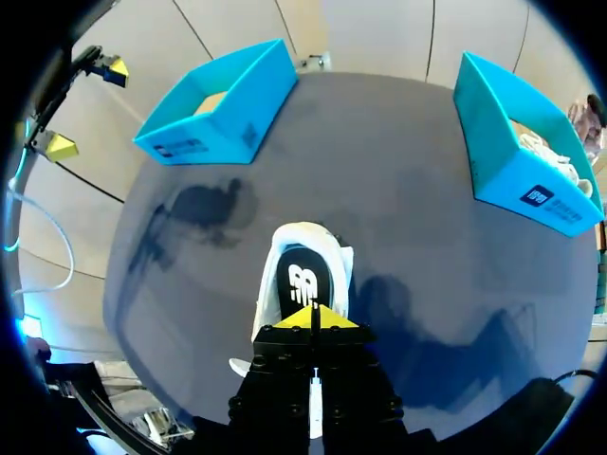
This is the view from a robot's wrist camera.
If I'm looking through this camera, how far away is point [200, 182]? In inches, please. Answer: Around 14.9 inches.
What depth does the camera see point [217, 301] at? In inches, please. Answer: Point [217, 301] sits about 11.5 inches away.
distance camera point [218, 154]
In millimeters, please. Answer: The depth is 344 millimeters.
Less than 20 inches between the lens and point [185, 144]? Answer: Yes.
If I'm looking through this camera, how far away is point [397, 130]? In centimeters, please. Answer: The camera is 31.4 centimeters from point [397, 130].
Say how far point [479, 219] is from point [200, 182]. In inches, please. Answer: My estimate is 21.3 inches.
